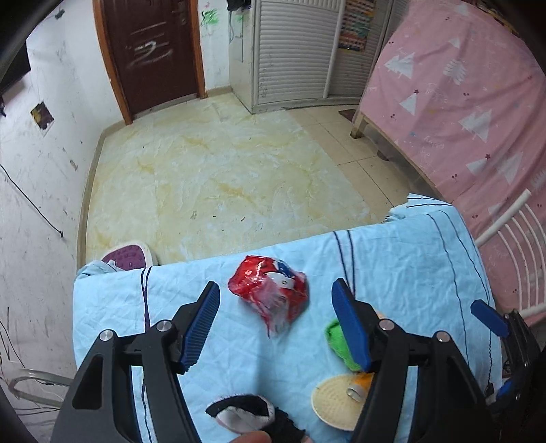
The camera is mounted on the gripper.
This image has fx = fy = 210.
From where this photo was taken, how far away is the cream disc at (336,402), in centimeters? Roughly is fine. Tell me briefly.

12 cm or so.

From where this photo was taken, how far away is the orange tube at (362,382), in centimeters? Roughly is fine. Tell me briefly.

13 cm or so.

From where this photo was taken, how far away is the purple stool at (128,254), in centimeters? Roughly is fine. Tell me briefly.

86 cm or so.

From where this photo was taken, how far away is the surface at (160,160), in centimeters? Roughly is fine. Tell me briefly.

130 cm or so.

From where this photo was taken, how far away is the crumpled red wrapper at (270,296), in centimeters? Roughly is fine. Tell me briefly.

15 cm or so.

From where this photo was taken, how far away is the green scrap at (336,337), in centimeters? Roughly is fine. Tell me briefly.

15 cm or so.

